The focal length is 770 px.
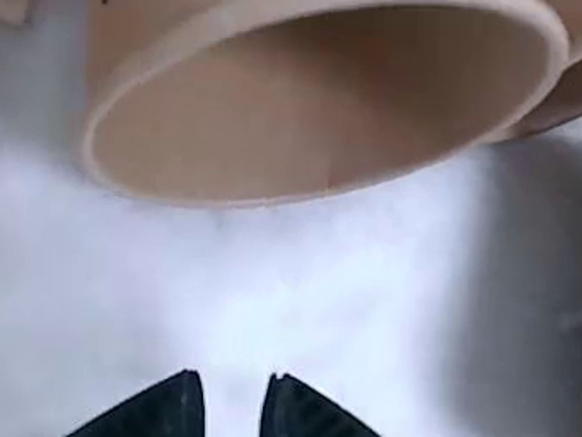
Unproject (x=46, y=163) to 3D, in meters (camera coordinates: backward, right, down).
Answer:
(-0.161, -0.052, -0.012)

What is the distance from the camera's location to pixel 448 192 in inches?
8.02

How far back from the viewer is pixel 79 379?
156 mm

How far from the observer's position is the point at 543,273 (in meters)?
0.212

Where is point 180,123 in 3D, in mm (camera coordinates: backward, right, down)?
(-159, -23, -20)

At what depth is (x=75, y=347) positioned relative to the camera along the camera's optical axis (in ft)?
0.515

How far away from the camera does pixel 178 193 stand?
15.5 cm

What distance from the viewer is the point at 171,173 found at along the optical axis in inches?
6.14

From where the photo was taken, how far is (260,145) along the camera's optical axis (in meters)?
0.167

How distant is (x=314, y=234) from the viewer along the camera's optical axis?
185 millimetres

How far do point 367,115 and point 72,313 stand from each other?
77 millimetres

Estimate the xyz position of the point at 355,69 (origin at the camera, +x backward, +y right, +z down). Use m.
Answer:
(-0.173, 0.014, -0.033)

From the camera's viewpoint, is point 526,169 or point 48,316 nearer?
point 48,316

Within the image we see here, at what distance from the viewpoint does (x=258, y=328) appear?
17.5 cm

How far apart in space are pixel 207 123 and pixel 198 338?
0.047 m

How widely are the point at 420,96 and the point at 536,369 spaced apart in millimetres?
85

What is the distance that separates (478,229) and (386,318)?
0.036 meters

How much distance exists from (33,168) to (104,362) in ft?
0.143

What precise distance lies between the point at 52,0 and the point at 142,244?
0.055 m
